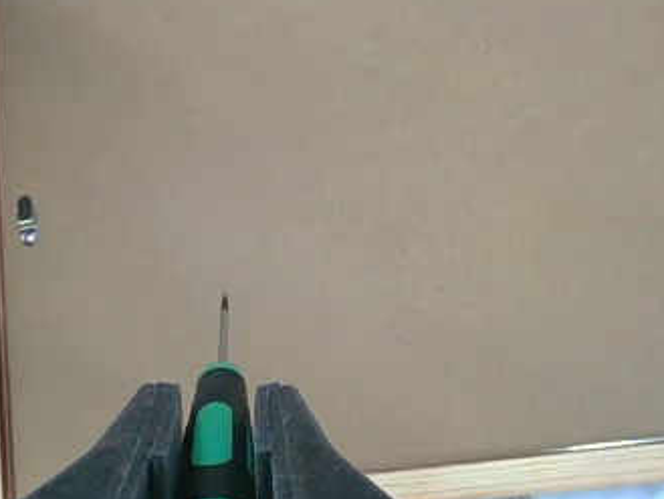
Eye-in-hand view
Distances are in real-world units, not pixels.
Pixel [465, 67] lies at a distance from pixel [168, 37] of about 13.3cm.
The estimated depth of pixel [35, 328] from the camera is 33.5cm.
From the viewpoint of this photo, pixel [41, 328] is 33.5cm away.
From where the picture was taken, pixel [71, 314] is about 33.5cm away.
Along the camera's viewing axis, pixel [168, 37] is 36.2cm out.
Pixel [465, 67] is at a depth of 34.7cm.
